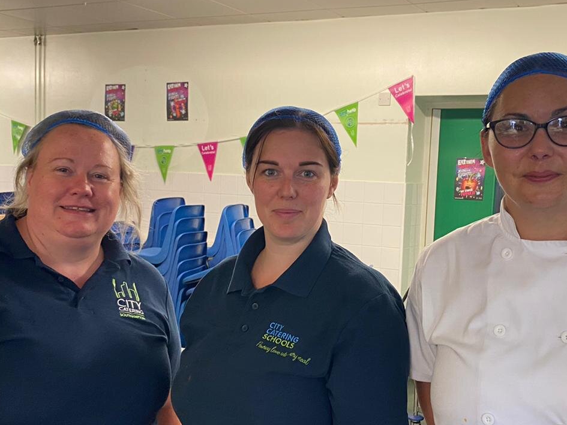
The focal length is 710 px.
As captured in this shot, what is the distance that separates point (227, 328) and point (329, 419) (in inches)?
10.9

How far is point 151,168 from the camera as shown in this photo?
7.11 meters

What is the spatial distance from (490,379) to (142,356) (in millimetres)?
744

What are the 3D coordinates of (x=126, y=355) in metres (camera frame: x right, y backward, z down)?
(-0.33, -1.51, 0.30)

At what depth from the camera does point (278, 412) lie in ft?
4.34

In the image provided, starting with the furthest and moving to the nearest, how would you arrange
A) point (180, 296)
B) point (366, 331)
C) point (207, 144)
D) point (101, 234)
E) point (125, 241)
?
1. point (207, 144)
2. point (180, 296)
3. point (125, 241)
4. point (101, 234)
5. point (366, 331)

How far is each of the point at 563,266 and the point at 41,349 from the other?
1.00 m

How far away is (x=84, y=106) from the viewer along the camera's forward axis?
7.48 metres

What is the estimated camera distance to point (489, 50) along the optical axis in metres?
5.38

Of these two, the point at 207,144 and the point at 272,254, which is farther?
the point at 207,144

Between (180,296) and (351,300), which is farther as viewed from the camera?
(180,296)

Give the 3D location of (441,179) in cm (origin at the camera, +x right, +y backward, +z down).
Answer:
(135, -598, -28)

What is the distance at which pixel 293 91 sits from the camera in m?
6.27

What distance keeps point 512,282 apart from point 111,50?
21.5 feet

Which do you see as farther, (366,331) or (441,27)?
(441,27)

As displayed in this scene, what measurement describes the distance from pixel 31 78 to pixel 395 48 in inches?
159

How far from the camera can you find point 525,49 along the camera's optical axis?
522 cm

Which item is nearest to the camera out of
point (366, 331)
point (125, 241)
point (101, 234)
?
point (366, 331)

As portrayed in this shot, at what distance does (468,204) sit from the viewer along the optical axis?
5887 mm

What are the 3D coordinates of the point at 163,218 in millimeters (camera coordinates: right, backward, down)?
(-974, -5881, 53)

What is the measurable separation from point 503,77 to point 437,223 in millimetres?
4819

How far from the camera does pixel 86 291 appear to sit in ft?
4.97

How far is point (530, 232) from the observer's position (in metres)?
1.31
